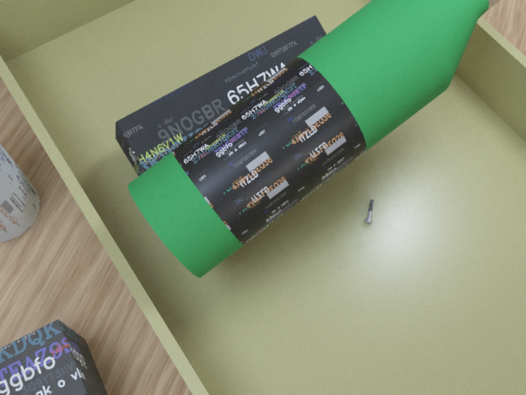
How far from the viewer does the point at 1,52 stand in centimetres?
58.2

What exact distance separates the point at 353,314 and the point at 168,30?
0.359 m

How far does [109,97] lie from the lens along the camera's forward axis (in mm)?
578

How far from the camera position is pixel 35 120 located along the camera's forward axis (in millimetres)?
480

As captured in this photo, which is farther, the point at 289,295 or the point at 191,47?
the point at 191,47

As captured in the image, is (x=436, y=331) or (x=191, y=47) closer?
(x=436, y=331)

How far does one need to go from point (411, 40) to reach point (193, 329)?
284mm

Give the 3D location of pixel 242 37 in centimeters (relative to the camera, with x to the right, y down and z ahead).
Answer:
(-2.3, -17.3, 61.3)

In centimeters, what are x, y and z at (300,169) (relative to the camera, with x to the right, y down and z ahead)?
(2.6, -2.0, 39.2)

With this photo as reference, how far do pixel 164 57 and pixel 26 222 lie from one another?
0.730 ft

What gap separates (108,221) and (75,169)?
0.218 feet

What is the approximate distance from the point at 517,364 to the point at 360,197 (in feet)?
0.628

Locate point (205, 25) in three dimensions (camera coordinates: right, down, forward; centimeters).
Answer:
(-6.3, -18.7, 62.0)

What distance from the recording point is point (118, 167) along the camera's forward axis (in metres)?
0.543

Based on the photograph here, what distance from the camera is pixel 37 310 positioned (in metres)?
0.485

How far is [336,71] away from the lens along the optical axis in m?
0.388

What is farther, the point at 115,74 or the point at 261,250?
the point at 115,74

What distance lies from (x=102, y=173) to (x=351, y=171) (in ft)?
0.778

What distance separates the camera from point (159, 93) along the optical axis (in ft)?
1.904

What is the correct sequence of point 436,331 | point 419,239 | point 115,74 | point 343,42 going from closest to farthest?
point 343,42 → point 436,331 → point 419,239 → point 115,74

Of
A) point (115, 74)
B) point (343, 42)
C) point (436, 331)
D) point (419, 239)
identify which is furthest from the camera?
point (115, 74)

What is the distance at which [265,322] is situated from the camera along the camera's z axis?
47.9cm

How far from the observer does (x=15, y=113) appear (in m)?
0.572
